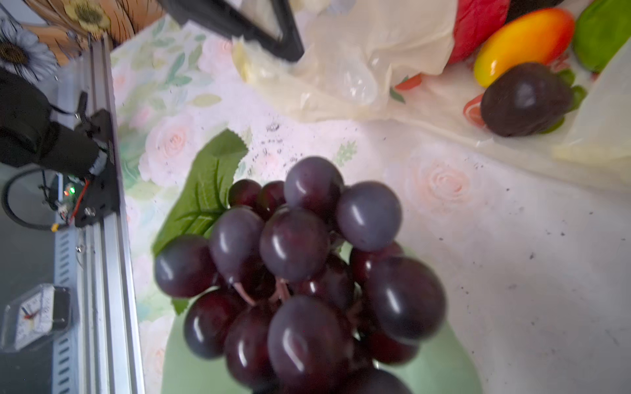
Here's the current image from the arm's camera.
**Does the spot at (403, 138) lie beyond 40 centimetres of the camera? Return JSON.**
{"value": false}

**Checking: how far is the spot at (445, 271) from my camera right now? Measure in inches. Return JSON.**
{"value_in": 8.0}

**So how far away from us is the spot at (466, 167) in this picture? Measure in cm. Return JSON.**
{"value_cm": 22.3}

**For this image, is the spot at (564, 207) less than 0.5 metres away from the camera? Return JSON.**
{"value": true}

